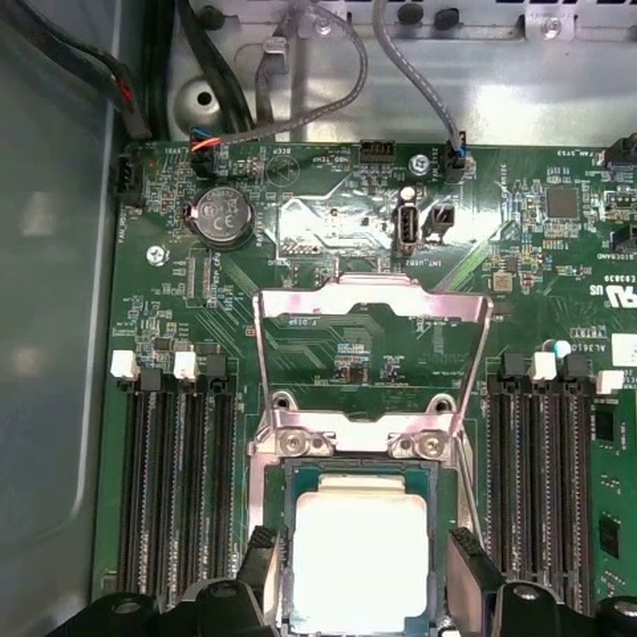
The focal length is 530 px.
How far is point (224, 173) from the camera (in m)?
0.194
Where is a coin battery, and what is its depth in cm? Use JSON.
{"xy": [223, 215], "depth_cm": 18.5}
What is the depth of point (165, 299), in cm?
18.8
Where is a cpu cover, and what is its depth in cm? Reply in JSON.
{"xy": [373, 291], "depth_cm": 13.1}
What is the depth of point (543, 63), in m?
0.211
